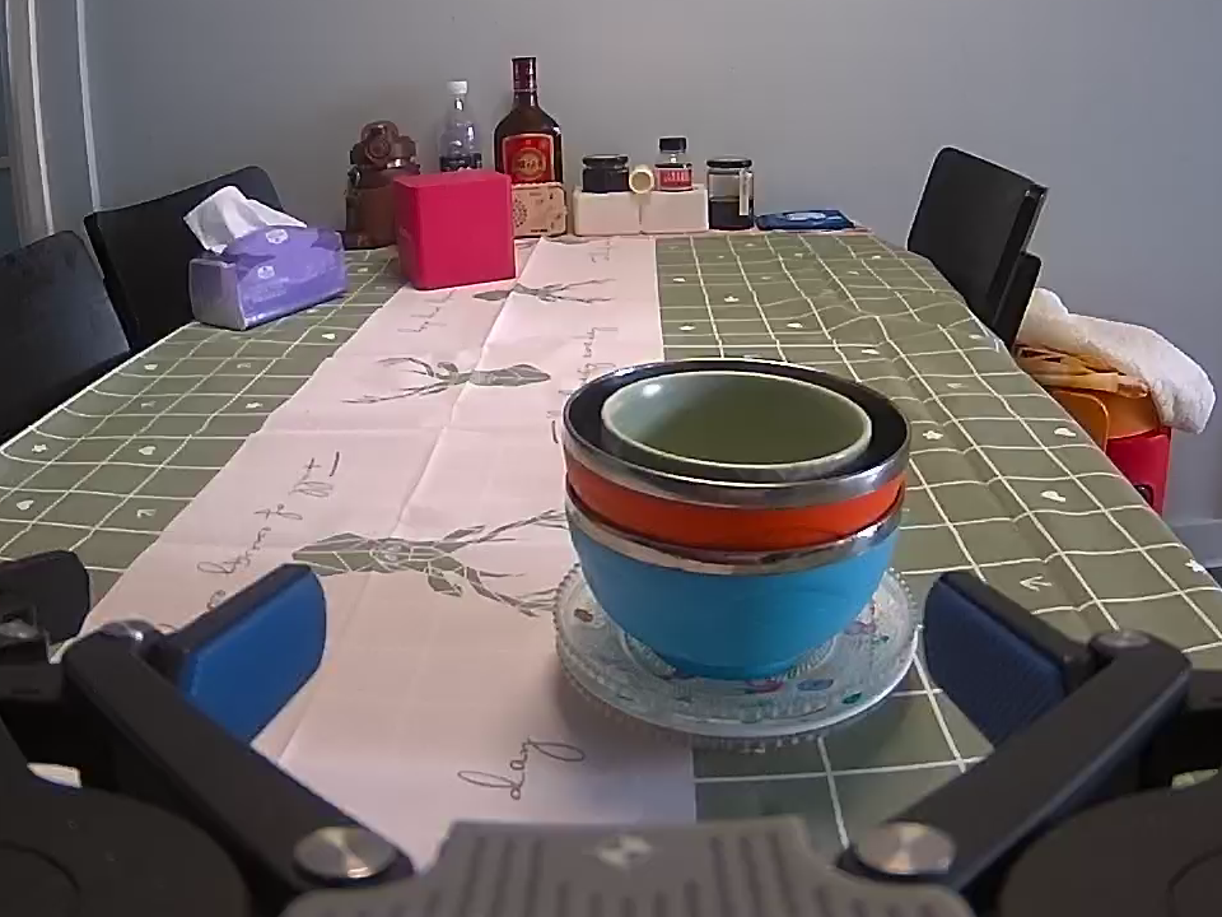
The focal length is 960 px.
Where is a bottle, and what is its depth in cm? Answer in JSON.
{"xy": [526, 138], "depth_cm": 133.5}
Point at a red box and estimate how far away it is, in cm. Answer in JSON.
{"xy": [455, 219], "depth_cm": 105.3}
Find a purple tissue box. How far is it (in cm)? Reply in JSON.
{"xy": [278, 270], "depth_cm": 95.4}
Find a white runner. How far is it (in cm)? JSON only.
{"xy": [413, 471], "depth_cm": 59.0}
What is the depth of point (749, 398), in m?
0.386
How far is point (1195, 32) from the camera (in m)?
1.306
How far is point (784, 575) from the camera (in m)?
0.307
